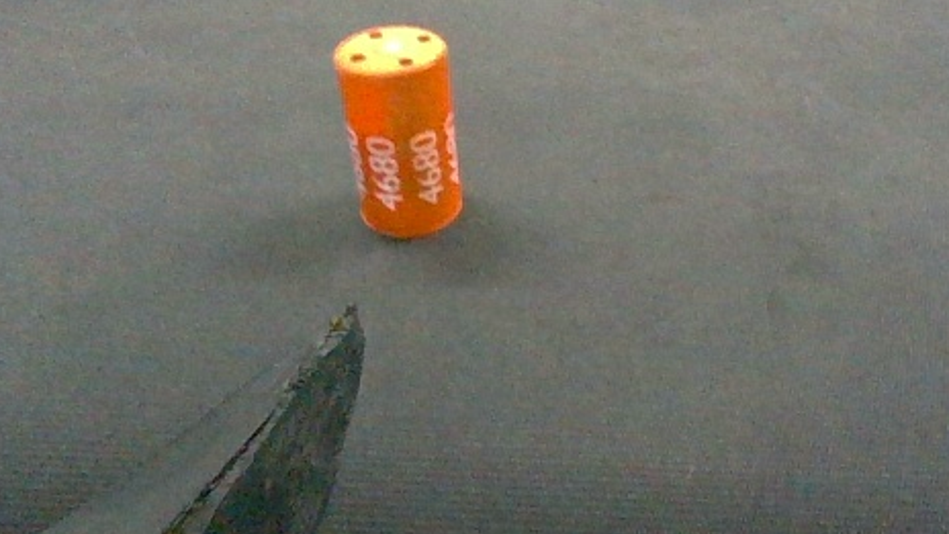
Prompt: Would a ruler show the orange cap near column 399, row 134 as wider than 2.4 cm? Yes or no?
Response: yes

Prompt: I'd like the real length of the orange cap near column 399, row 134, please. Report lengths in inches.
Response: 3.6 in, roughly.

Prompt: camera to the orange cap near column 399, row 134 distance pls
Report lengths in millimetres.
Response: Looks like 330 mm.

